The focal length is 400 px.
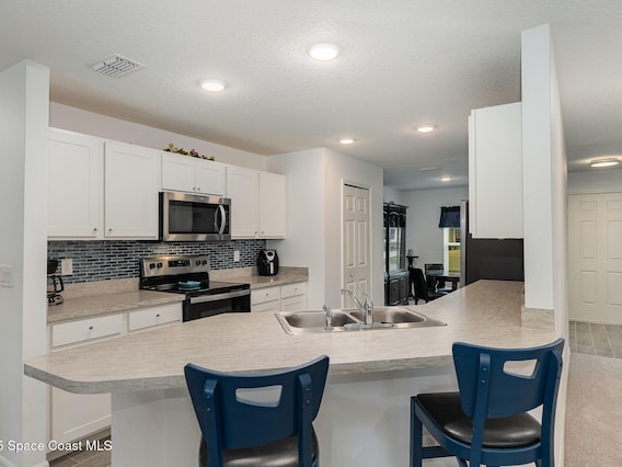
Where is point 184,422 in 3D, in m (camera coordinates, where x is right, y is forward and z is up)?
(-0.50, 1.58, -0.74)

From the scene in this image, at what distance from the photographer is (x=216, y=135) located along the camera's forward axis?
3.96m

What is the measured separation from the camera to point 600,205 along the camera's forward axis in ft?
20.1

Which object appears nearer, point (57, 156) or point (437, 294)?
point (57, 156)

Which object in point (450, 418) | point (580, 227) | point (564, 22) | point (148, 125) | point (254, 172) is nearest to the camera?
point (450, 418)

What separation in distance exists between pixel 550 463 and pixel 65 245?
124 inches

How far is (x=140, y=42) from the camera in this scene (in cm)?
205

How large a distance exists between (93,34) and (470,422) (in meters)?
2.37

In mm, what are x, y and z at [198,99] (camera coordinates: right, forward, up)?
(-811, 2909, 969)

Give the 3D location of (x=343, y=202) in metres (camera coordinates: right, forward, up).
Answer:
(0.39, 4.81, 0.37)

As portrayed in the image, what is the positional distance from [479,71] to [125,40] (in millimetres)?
1977

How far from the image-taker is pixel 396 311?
229 cm

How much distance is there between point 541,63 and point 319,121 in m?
1.89

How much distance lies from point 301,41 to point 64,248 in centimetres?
226

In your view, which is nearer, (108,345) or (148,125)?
(108,345)

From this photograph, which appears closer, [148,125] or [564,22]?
[564,22]

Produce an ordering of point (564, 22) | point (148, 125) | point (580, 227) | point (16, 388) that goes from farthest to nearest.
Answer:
point (580, 227) → point (148, 125) → point (16, 388) → point (564, 22)

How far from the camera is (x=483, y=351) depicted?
1.23m

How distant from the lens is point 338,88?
8.78 ft

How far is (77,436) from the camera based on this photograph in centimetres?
251

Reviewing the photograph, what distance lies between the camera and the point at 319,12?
178cm

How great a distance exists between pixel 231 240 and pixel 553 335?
129 inches

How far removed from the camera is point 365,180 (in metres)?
5.32
